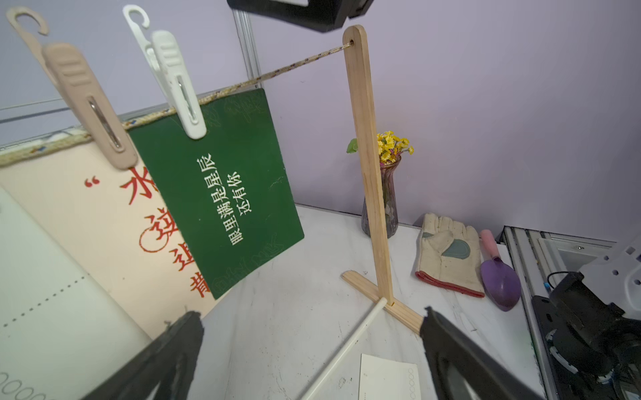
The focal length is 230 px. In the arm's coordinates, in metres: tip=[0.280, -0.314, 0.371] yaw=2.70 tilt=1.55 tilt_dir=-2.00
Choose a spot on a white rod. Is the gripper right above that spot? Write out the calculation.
White rod: pixel (352, 340)
Where the gripper would land: below the image
Offset right in the image ≈ 0.021 m
Offset up in the image ≈ 0.185 m
Image right, in the arm's axes = (cos(yaw), sin(yaw)) = (cos(2.70), sin(2.70)) = (-0.904, 0.427)
Image up, in the arm's axes = (-sin(yaw), cos(yaw)) = (-0.427, -0.904)
Move = offset right × image right + offset up × image up = 0.021 × (-0.904, 0.427) + 0.185 × (-0.427, -0.904) = (-0.098, -0.158) m
New position = tip + move = (0.280, -0.314) + (-0.098, -0.158) = (0.182, -0.472) m
Distance to move = √((-0.098)² + (-0.158)²) = 0.186 m
Lined up (within 0.02 m)? 0.186 ≥ 0.02, so no
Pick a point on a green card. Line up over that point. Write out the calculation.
Green card: pixel (219, 175)
Where the gripper would land: below the image
Offset right in the image ≈ -0.072 m
Offset up in the image ≈ 0.102 m
Image right, in the arm's axes = (cos(yaw), sin(yaw)) = (cos(2.70), sin(2.70)) = (-0.904, 0.427)
Image up, in the arm's axes = (-sin(yaw), cos(yaw)) = (-0.427, -0.904)
Move = offset right × image right + offset up × image up = -0.072 × (-0.904, 0.427) + 0.102 × (-0.427, -0.904) = (0.022, -0.123) m
New position = tip + move = (0.280, -0.314) + (0.022, -0.123) = (0.302, -0.437) m
Distance to move = √(0.022² + (-0.123)²) = 0.125 m
Lined up to begin with (within 0.02 m)? 0.125 ≥ 0.02, so no
